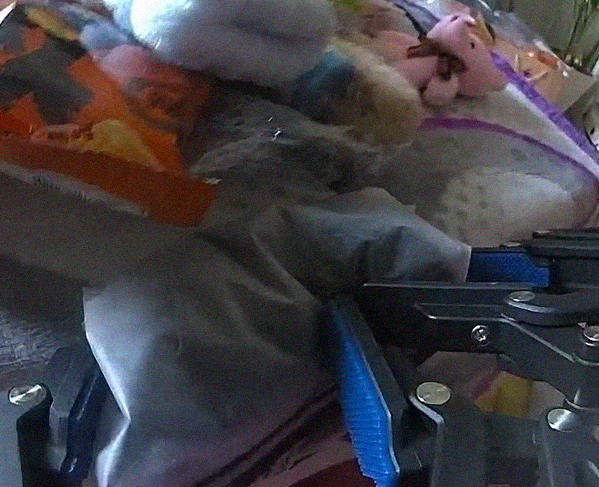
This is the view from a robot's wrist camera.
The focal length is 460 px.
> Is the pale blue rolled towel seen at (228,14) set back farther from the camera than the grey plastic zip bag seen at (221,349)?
yes
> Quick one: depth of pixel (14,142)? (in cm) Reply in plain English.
By my estimate, pixel (14,142) is 9.2 centimetres from the camera.
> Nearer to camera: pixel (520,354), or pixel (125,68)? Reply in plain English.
In the depth comparison of pixel (520,354) and pixel (125,68), the closer one is pixel (520,354).
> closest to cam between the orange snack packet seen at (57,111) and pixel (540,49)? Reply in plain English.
In the depth comparison of the orange snack packet seen at (57,111) and pixel (540,49), the closer one is the orange snack packet seen at (57,111).
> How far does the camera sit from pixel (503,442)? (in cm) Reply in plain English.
By my estimate, pixel (503,442) is 7.3 centimetres from the camera.
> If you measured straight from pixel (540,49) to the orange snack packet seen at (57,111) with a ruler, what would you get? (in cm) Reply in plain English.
Measured in 3D, the distance from pixel (540,49) to the orange snack packet seen at (57,111) is 166.3 centimetres.
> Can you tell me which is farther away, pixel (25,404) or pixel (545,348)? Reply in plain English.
Of pixel (25,404) and pixel (545,348), the one farther from the camera is pixel (545,348).
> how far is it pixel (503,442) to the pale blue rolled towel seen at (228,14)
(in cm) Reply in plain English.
Between pixel (503,442) and the pale blue rolled towel seen at (228,14), the distance is 13.9 centimetres.
